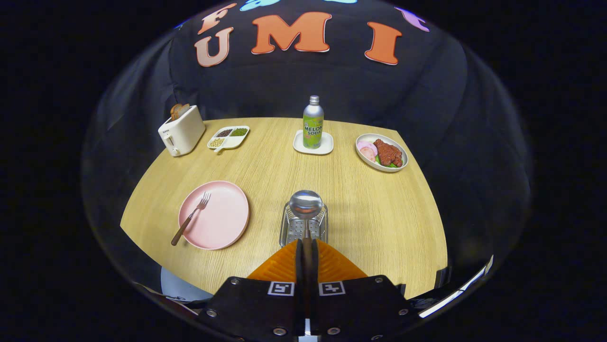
Report the depth value at the white toaster. Use centimetres. Digits only. Not visible? Then just say "not visible".
40.0
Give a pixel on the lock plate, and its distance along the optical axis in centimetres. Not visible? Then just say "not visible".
not visible
Check whether the camera can see a pink plate.
Yes
Give a pixel on the fork, and its distance along the optical axis in centimetres. Not visible? Then just say "not visible".
(189, 218), 27.6 cm
At which pixel can you see a soda bottle, and how far away, in centimetres? Not visible? Then just say "not visible".
(313, 122), 41.0 cm
